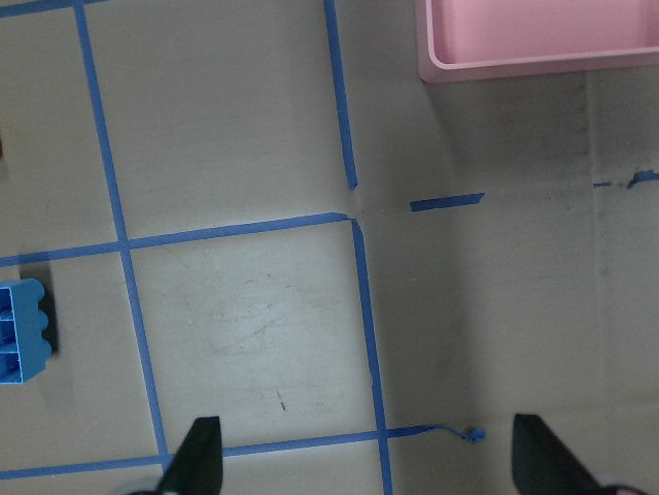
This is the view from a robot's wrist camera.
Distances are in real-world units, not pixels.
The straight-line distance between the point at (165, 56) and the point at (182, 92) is 37 mm.
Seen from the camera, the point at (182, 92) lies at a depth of 469 mm.
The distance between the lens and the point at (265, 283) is 495 mm.
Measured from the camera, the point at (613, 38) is 452 mm away.
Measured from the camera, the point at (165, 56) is 464 mm away.
